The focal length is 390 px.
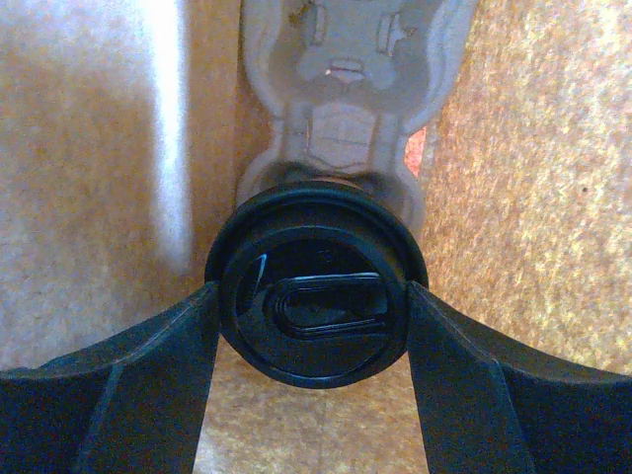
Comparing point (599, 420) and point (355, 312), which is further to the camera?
point (355, 312)

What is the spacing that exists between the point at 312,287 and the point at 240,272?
25 millimetres

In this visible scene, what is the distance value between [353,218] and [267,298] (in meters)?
0.041

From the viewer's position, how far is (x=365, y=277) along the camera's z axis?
0.132 meters

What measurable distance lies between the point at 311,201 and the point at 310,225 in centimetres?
1.5

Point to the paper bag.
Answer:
(533,197)

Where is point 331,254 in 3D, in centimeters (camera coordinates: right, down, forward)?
(0.5, 0.4, 13.3)

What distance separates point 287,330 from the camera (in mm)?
136

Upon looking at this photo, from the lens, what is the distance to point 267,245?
12.9 centimetres

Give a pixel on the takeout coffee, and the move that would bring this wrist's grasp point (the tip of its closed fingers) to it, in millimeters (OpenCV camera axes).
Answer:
[314, 296], offset (1, 0, -13)

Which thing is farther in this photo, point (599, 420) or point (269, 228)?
point (269, 228)

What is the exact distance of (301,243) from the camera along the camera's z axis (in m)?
0.133

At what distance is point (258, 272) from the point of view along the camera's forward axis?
13.8cm

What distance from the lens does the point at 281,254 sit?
134 mm

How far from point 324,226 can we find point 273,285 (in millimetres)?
29

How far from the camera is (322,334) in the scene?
136 millimetres

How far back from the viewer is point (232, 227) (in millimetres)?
141

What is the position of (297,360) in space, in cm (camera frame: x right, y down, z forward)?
(-0.6, 4.2, 13.5)
